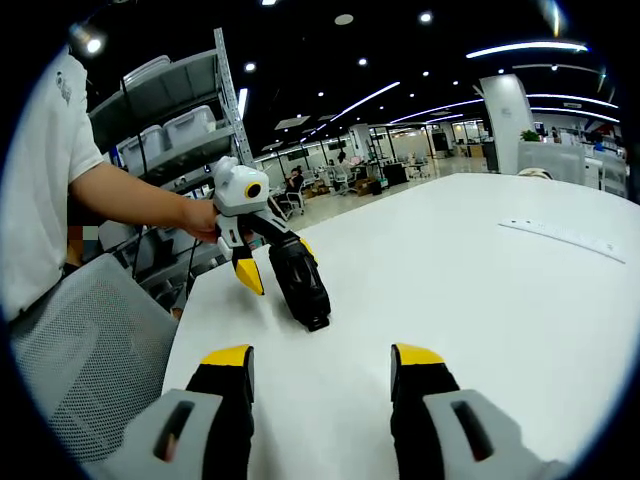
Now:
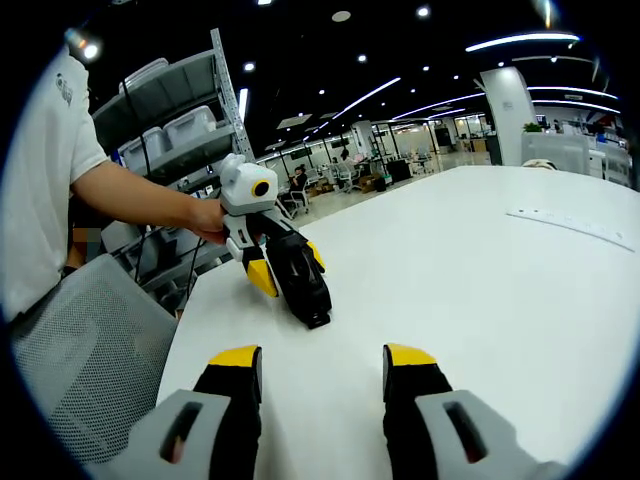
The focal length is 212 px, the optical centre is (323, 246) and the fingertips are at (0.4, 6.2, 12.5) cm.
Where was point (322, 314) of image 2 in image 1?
[322, 318]
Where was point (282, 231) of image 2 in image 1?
[277, 232]
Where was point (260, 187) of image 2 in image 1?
[253, 189]
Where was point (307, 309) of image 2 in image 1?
[307, 313]
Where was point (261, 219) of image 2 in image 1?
[253, 219]
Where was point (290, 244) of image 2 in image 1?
[294, 252]
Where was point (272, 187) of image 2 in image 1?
[264, 189]
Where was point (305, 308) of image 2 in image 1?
[305, 312]
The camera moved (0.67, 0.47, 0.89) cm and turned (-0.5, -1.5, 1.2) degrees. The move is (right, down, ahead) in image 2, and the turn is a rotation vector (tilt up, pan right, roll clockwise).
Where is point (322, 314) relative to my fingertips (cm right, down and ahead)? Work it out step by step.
In image 1: (322, 318)
Lens distortion: small
With the camera's turn undone = (322, 318) rotated by (0.5, 1.5, -1.2) degrees = (329, 316)
Shift in x = 329 - 322 = 7 px, too small to triangulate
Estimated depth: about 20.3 cm
Right of the camera: about -0.1 cm
Down from the camera: about 6.8 cm
Offset = (right, down, depth) - fingertips = (-0.1, 6.8, 20.3) - (0.4, 6.2, 12.5) = (-0.5, 0.6, 7.8) cm
Would the fingertips close on that exact spot? no
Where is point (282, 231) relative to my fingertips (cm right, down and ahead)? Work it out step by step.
In image 1: (277, 232)
Lens distortion: small
With the camera's turn undone = (277, 232) rotated by (0.5, 1.5, -1.2) degrees = (282, 231)
Shift in x = 282 - 282 = 0 px, too small to triangulate
Estimated depth: about 29.3 cm
Right of the camera = (x - centre x) * depth / focal length = (282 - 323) * 29.3 / 212 = -5.7 cm
Down from the camera = (y - centre y) * depth / focal length = (231 - 246) * 29.3 / 212 = -2.1 cm
Offset = (right, down, depth) - fingertips = (-5.7, -2.1, 29.3) - (0.4, 6.2, 12.5) = (-6.1, -8.3, 16.8) cm
Would the fingertips close on that exact spot? no
